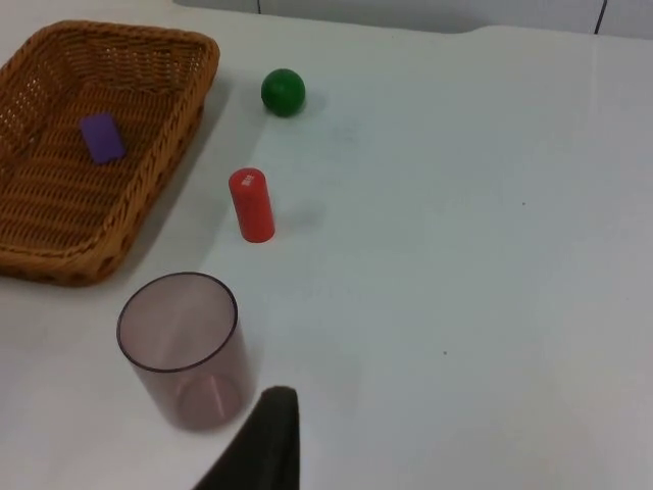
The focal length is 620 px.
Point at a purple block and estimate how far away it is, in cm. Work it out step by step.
Location: (98, 128)
Edge pixels: (94, 116), (110, 160)
Size in the image = √((110 − 94)² + (160 − 116)²) = 47 px
Actual size ≈ 4.1 cm
Depth = focal length × actual size ÷ size in the image = 620 × 4.1 ÷ 47 = 54.1 cm
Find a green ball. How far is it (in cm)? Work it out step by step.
Location: (282, 89)
Edge pixels: (283, 68), (283, 116)
Size in the image = 116 − 68 = 48 px
Actual size ≈ 4.5 cm
Depth = focal length × actual size ÷ size in the image = 620 × 4.5 ÷ 48 = 58.1 cm
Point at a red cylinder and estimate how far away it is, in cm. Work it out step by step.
Location: (248, 186)
Edge pixels: (236, 209), (269, 200)
Size in the image = √((269 − 236)² + (209 − 200)²) = 34 px
Actual size ≈ 2.7 cm
Depth = focal length × actual size ÷ size in the image = 620 × 2.7 ÷ 34 = 49.2 cm
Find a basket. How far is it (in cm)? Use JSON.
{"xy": [73, 213], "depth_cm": 54.3}
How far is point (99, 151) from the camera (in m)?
0.573
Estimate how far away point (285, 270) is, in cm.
50.1
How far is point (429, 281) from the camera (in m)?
0.489
